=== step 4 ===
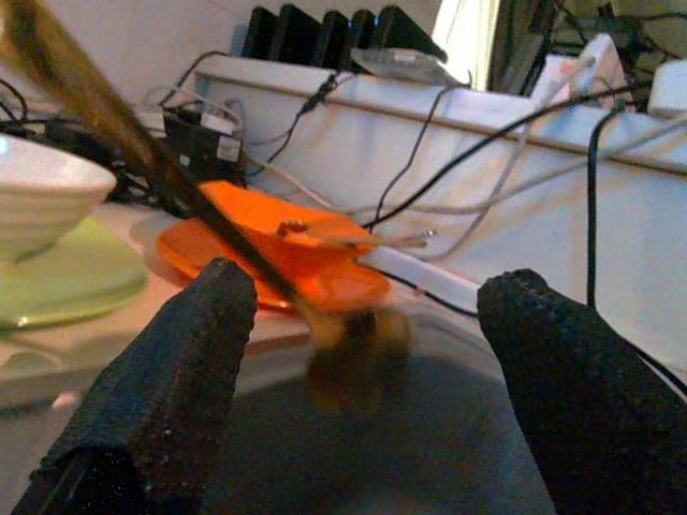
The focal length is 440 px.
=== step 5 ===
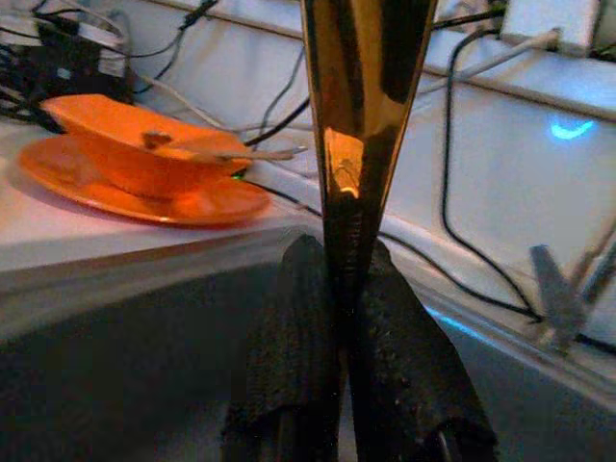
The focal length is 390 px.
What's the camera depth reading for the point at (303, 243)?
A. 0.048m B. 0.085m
B
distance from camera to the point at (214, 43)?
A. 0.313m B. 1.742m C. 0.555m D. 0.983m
C
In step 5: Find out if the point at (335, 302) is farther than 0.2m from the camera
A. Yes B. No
B
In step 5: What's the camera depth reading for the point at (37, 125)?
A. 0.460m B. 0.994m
A
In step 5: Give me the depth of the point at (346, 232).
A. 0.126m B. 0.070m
B
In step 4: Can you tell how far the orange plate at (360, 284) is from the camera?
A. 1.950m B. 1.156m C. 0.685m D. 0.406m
D
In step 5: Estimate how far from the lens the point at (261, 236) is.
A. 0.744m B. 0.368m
B
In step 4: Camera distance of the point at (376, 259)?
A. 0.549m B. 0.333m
A
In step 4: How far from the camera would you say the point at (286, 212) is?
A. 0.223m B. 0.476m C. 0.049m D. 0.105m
B
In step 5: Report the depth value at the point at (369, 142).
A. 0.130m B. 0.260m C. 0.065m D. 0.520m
C
